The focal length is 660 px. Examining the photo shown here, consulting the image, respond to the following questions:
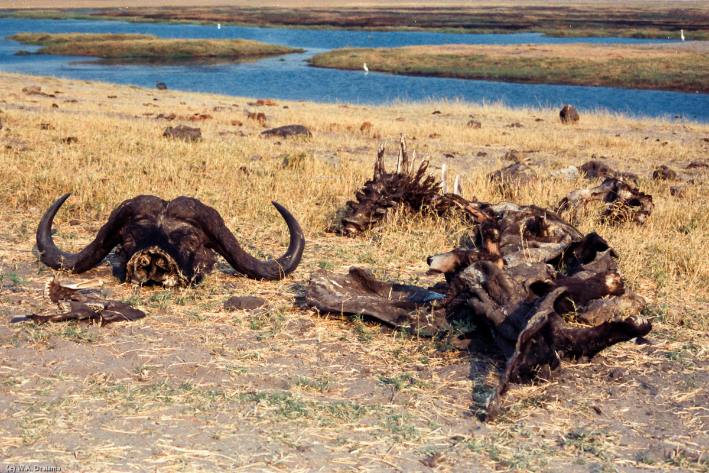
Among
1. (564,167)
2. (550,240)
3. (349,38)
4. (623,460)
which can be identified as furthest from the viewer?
(349,38)

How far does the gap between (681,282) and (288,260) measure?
334 centimetres

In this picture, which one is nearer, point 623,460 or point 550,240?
point 623,460

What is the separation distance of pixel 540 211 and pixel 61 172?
19.8 feet

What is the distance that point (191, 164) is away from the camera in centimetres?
970

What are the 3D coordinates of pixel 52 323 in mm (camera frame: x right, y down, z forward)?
(-1992, 576, 4332)

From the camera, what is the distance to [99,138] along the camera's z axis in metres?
11.5

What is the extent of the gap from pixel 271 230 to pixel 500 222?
2347 millimetres

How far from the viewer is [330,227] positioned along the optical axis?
7207 mm

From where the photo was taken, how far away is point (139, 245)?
5.00m

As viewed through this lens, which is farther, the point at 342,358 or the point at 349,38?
the point at 349,38

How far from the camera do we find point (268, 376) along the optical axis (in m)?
3.83

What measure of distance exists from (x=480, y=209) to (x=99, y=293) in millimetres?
3957

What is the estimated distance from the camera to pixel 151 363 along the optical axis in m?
3.94

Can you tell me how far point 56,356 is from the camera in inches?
154

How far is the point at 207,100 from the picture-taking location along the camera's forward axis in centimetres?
2259

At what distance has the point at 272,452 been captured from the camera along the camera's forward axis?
9.93 feet

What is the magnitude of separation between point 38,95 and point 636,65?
108ft

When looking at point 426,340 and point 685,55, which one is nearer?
point 426,340

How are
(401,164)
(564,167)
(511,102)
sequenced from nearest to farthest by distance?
(401,164) < (564,167) < (511,102)

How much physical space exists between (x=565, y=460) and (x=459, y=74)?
40478 mm

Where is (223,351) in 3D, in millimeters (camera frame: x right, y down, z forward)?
(-829, 725, 4137)

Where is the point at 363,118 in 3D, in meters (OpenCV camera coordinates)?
(0.24, -3.36, 18.67)
